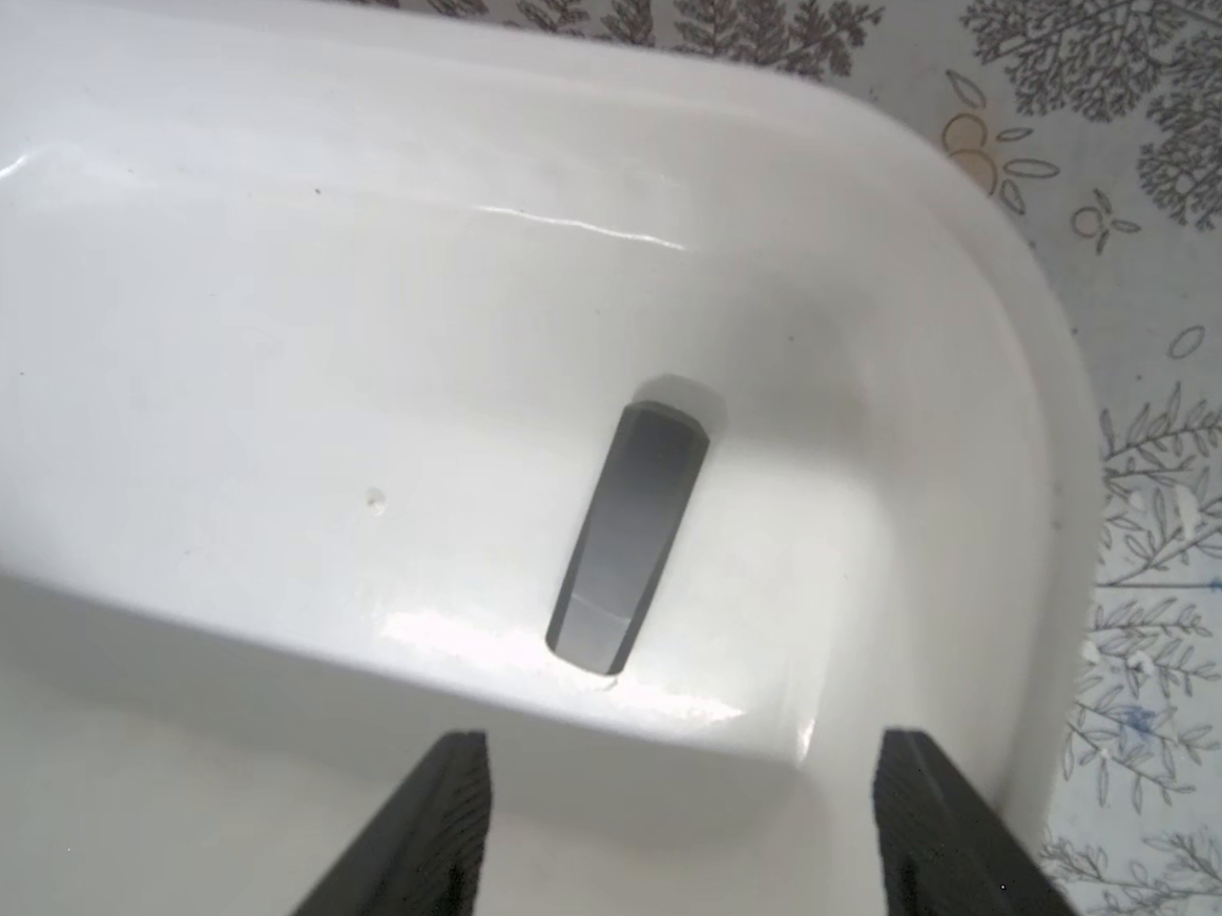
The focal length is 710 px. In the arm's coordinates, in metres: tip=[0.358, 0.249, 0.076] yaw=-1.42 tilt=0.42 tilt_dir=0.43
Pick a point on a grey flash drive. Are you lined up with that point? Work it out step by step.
Grey flash drive: at (626, 539)
Spot straight below the gripper: (718, 602)
Offset right in the image ~ -0.020 m
Offset up in the image ~ 0.013 m
Image right, in the arm's axes = (cos(yaw), sin(yaw)) = (cos(-1.42), sin(-1.42)) = (0.150, -0.989)
Image up, in the arm's axes = (-sin(yaw), cos(yaw)) = (0.989, 0.150)
Move = offset right * image right + offset up * image up = -0.020 * (0.150, -0.989) + 0.013 * (0.989, 0.150) = (0.010, 0.022) m
Target = tip + move = (0.358, 0.249) + (0.010, 0.022) = (0.368, 0.271) m
Length of the move = sqrt(0.010**2 + 0.022**2) = 0.024 m
Lined up (within 0.02 m)? 0.024 >= 0.02, so no
